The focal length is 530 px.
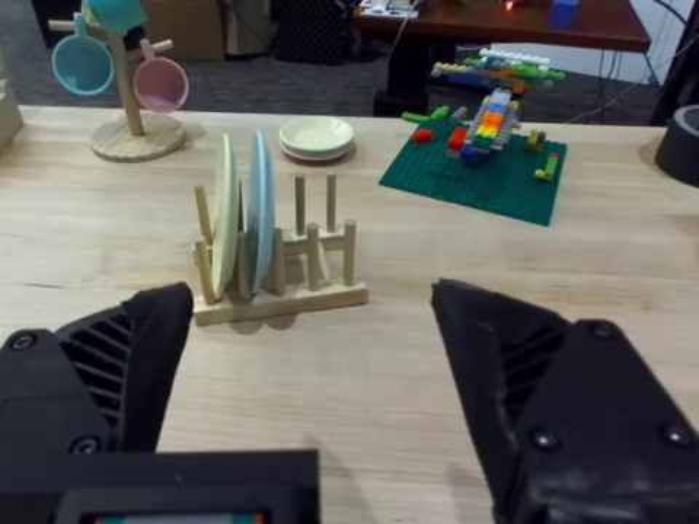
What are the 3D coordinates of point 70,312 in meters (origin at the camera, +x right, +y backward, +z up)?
(-0.205, -0.379, -0.037)

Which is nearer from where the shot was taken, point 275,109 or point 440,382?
point 440,382

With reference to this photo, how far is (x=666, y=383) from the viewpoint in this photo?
36.3 cm

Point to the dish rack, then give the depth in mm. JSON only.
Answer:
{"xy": [273, 270], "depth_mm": 374}

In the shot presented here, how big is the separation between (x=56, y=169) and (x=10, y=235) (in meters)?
0.110

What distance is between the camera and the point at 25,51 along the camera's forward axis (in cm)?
312.7

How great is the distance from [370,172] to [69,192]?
0.297 metres

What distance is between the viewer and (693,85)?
2.214 m

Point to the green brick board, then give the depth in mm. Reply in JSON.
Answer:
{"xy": [475, 172], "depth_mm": 546}

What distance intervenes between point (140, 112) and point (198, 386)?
40.7 centimetres

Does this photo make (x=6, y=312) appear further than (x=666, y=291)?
No

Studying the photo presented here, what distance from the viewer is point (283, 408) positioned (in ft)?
1.080

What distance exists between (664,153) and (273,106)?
2296 millimetres

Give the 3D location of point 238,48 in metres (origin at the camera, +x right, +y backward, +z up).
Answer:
(-0.655, -3.066, 1.253)

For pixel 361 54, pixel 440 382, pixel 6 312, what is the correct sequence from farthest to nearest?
pixel 361 54, pixel 6 312, pixel 440 382

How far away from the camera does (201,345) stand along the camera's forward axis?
36.2cm

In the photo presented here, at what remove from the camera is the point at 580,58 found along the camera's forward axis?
115.47 inches

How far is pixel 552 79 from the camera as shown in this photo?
505 millimetres

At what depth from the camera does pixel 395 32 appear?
4.257ft
